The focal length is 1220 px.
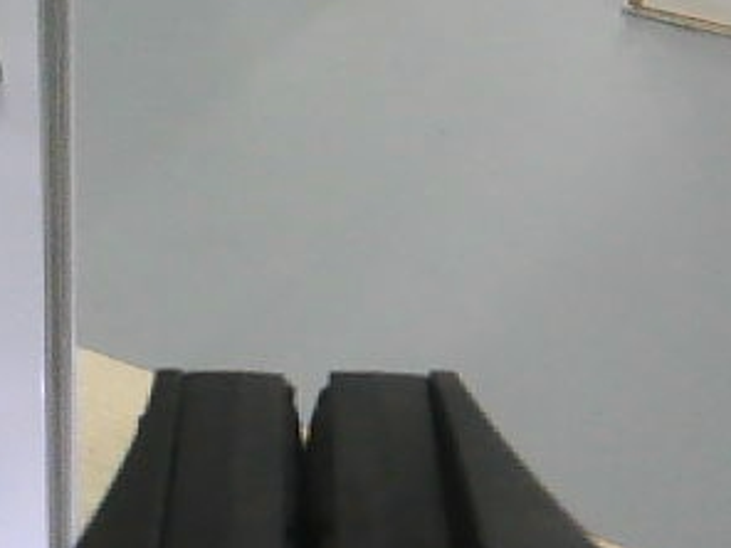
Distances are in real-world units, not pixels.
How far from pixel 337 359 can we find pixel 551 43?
1.08 meters

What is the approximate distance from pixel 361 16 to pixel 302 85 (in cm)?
33.6

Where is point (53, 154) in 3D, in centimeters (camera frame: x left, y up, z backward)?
(15.9, 6.0, -60.8)

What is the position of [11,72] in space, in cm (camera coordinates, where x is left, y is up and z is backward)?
(17.3, 9.7, -58.0)

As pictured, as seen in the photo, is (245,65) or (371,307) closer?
(371,307)

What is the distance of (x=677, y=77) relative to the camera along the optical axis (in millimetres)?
2372

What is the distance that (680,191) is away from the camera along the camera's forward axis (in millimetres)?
2026

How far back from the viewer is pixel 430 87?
223.9cm

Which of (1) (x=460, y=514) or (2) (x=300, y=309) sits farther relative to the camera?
(2) (x=300, y=309)

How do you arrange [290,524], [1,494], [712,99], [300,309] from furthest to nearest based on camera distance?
[712,99] > [300,309] > [1,494] > [290,524]

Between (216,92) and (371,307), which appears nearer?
(371,307)

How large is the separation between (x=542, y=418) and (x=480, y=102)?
81.3 cm

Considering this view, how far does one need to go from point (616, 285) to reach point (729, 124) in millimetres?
598

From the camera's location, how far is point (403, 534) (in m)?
0.09

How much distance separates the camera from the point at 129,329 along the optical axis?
1597mm

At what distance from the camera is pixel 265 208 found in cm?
185.5

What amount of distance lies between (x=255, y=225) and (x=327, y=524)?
5.690ft

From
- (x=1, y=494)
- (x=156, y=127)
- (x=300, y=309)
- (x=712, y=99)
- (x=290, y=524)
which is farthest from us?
(x=712, y=99)

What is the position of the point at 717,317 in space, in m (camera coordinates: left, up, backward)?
(-0.490, -0.057, -1.761)

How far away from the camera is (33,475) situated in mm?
733

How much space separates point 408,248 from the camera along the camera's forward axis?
1.81 meters

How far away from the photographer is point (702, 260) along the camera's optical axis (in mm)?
1875

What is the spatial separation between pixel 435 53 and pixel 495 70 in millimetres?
122
